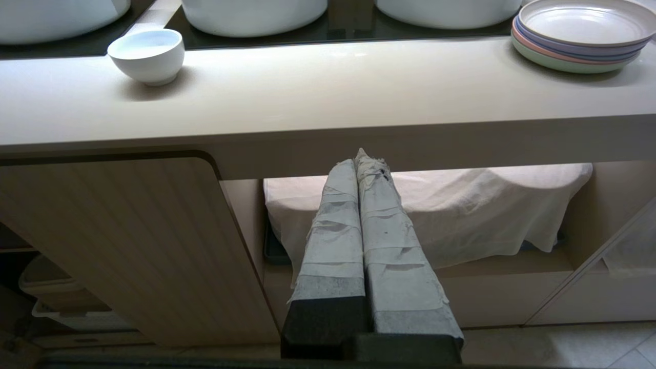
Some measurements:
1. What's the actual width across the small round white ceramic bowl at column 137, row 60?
100 millimetres
